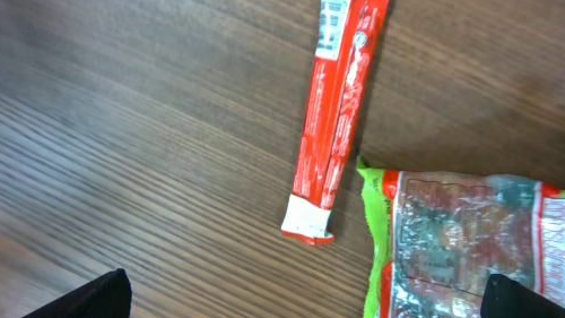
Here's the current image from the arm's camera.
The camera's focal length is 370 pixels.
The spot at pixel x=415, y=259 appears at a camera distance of 18.2cm.
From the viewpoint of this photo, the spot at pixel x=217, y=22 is 20.9cm away.
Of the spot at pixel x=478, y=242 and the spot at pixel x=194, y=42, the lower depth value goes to the spot at pixel x=478, y=242.
